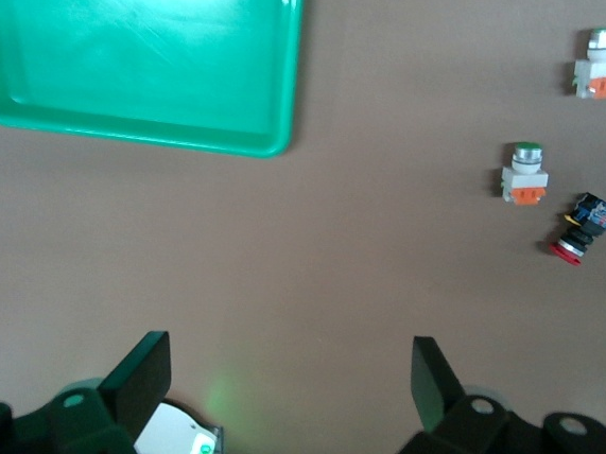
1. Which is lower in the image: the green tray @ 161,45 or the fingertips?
The fingertips are lower in the image.
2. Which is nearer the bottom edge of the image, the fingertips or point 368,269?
The fingertips are nearer the bottom of the image than point 368,269.
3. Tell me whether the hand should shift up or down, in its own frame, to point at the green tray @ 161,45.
It's up.
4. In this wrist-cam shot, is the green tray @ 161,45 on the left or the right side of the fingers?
It's left for the green tray @ 161,45.
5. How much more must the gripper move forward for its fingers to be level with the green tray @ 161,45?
27 centimeters along the approach axis.
